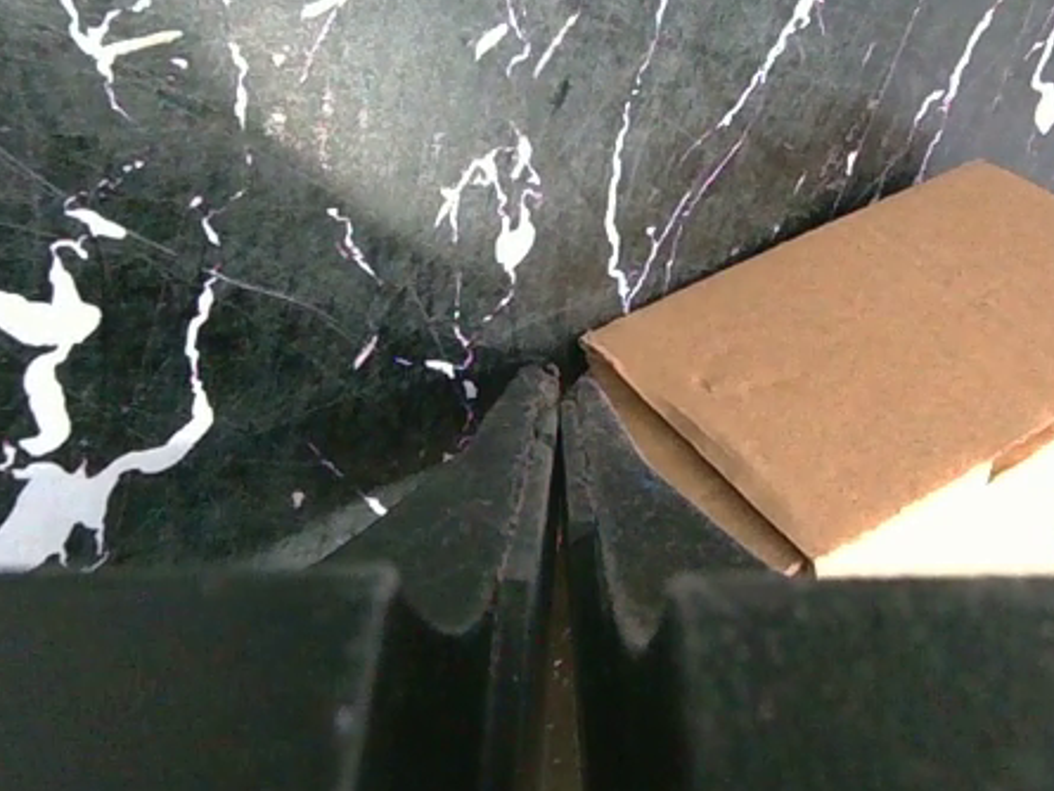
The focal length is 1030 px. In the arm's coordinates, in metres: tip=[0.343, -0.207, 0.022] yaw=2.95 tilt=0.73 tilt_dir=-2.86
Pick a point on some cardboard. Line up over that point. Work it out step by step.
Cardboard: pixel (922, 380)
Going straight down, the gripper lands at: (544, 382)
Error right in the picture ≈ 0.037 m
Error up in the picture ≈ 0.006 m
Picture right, in the arm's axes = (cos(yaw), sin(yaw)) = (cos(2.95), sin(2.95)) = (-0.982, 0.190)
Picture up, in the arm's axes = (-sin(yaw), cos(yaw)) = (-0.190, -0.982)
Move = error right · picture right + error up · picture up = 0.037 · (-0.982, 0.190) + 0.006 · (-0.190, -0.982) = (-0.037, 0.001) m
New position = tip + move = (0.343, -0.207) + (-0.037, 0.001) = (0.306, -0.206) m
Length of the move = √((-0.037)² + 0.001²) = 0.037 m
Lined up before moving (within 0.02 m)? 0.037 ≥ 0.02, so no
